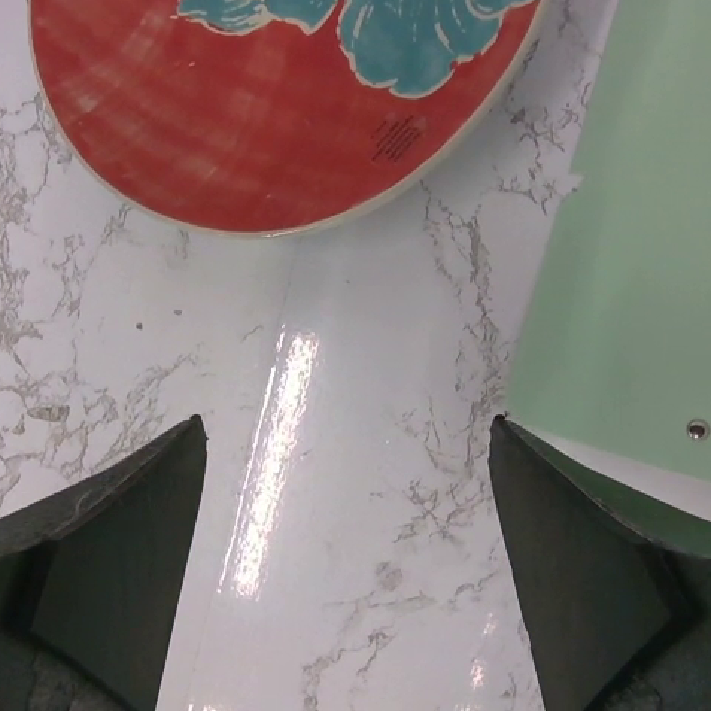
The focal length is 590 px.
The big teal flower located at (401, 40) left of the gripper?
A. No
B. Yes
A.
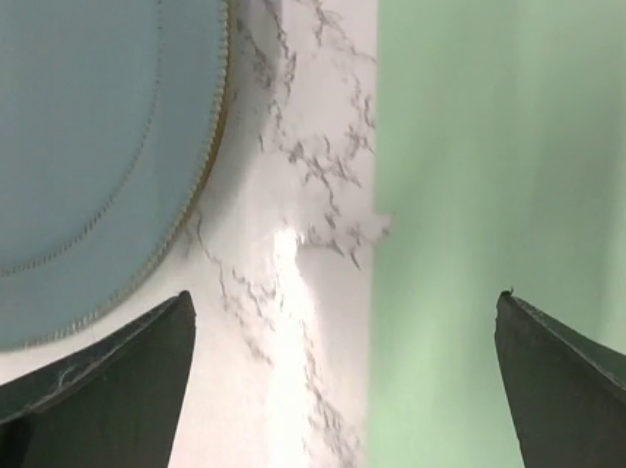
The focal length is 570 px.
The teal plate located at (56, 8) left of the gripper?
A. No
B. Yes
B.
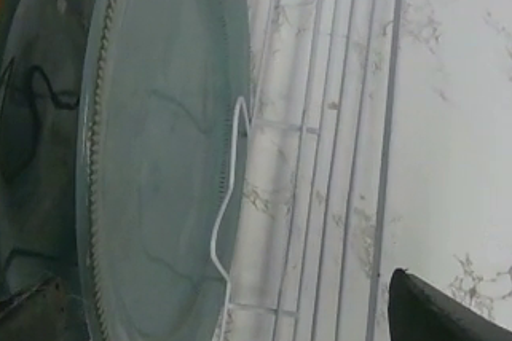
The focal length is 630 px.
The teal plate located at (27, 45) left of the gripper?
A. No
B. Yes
B.
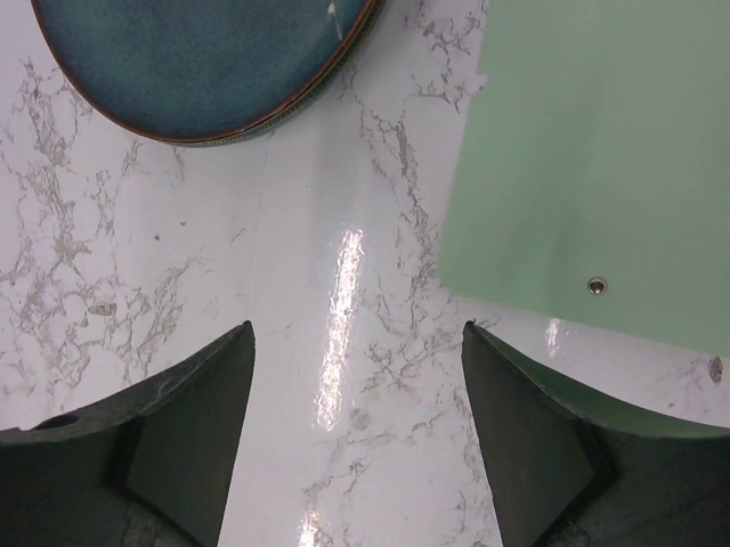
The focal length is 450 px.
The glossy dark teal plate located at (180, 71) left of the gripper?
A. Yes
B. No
A.
